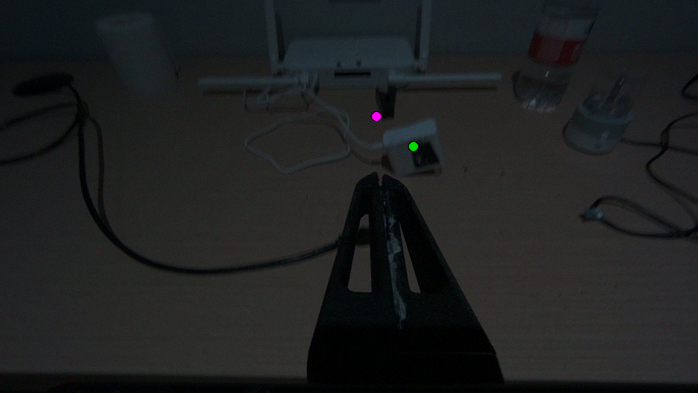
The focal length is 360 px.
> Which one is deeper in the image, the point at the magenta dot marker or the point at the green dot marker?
The point at the magenta dot marker.
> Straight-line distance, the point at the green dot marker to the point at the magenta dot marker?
14.7 centimetres.
